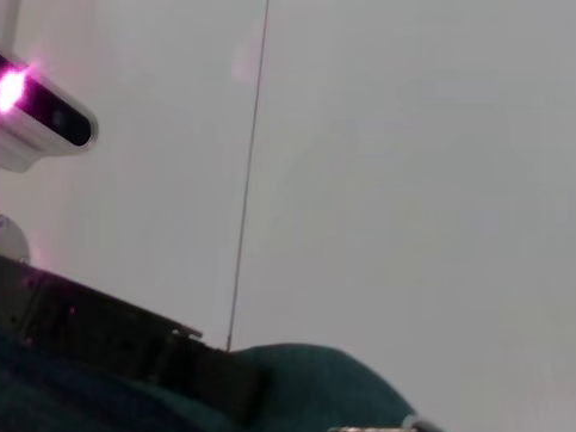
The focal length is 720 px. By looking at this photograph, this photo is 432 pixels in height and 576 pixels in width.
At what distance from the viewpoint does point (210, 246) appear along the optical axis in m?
0.716

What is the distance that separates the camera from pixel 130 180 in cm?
84.6

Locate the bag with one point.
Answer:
(128, 419)

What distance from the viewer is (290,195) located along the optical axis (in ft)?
2.093

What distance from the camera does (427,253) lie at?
0.524 meters

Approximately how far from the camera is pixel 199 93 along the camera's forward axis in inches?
29.87

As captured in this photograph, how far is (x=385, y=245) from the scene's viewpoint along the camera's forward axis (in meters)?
0.552

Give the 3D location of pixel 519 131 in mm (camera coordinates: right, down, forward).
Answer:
(153, -56, 480)

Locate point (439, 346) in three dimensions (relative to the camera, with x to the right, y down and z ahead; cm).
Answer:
(10.5, 9.1, 50.9)

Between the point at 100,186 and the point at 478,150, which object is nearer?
the point at 478,150

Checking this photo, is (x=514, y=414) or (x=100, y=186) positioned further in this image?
(x=100, y=186)

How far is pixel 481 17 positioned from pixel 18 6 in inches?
38.27

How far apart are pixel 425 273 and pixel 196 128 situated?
0.332 meters

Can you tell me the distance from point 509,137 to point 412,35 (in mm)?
124

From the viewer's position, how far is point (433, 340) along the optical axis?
51.3 cm

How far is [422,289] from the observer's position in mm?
524

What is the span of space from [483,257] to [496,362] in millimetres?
69

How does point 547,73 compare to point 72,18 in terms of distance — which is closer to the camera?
point 547,73
